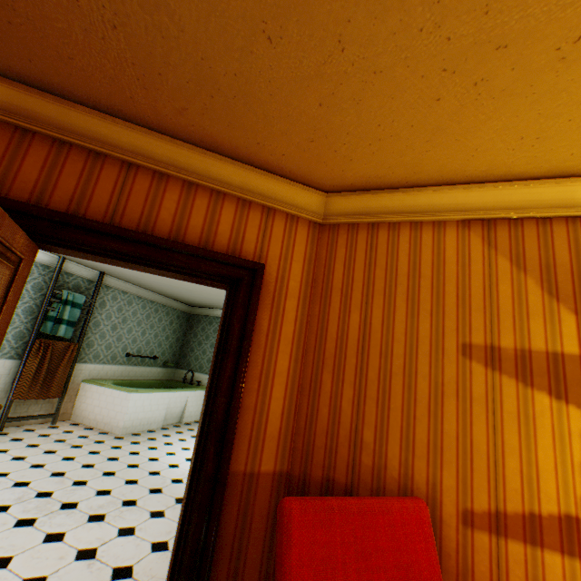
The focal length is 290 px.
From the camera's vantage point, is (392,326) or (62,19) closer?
(62,19)

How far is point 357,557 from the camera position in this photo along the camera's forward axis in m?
1.31

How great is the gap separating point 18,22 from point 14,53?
25 cm

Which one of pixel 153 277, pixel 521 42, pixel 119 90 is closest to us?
pixel 521 42

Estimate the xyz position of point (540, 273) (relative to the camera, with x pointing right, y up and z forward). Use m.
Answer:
(1.62, 0.11, 1.88)

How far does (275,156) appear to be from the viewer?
211 centimetres

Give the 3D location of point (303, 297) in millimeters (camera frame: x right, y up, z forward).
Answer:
(105, -54, 2307)

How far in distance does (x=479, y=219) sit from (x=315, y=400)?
176 cm

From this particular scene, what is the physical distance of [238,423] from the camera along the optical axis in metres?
1.96

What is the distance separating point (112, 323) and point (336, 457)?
685 cm

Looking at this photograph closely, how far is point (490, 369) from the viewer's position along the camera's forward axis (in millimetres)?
1819

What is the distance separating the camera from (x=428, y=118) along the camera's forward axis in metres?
1.63

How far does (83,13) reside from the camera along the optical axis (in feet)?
4.46

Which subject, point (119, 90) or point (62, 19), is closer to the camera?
point (62, 19)

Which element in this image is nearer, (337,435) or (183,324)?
(337,435)

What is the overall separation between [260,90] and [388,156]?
3.00ft

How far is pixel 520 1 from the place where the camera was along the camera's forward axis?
3.59 ft

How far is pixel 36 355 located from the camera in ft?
17.6

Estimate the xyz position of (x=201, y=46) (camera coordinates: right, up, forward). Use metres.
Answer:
(-0.44, 1.20, 1.43)

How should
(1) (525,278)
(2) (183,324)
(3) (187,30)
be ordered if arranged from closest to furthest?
(3) (187,30), (1) (525,278), (2) (183,324)

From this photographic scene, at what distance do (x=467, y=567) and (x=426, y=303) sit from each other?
59.0 inches

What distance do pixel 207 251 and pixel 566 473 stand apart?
7.99 ft

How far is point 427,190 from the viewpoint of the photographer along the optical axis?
2.15m
